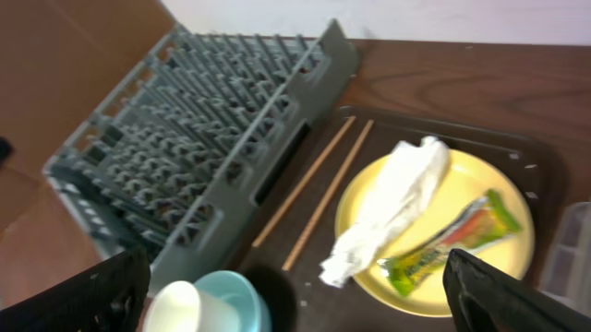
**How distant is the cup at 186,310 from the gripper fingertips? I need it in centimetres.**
27.6 cm

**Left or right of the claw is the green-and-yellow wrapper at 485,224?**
right

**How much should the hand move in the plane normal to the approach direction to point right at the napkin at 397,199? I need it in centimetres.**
right 11.2 cm; down 9.9 cm

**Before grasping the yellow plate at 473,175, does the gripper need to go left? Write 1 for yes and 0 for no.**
0

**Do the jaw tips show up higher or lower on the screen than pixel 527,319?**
higher

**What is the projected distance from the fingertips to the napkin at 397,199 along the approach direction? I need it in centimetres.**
20.9 cm

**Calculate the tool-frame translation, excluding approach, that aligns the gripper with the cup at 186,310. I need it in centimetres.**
left 11.4 cm; down 20.1 cm

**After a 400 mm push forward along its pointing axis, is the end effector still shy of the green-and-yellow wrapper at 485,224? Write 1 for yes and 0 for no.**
0

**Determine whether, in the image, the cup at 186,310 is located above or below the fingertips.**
below

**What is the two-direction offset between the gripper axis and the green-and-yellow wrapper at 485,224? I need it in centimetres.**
right 18.9 cm; down 10.5 cm

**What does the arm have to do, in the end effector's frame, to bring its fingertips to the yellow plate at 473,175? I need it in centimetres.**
right 19.6 cm; down 7.6 cm; forward 22.2 cm

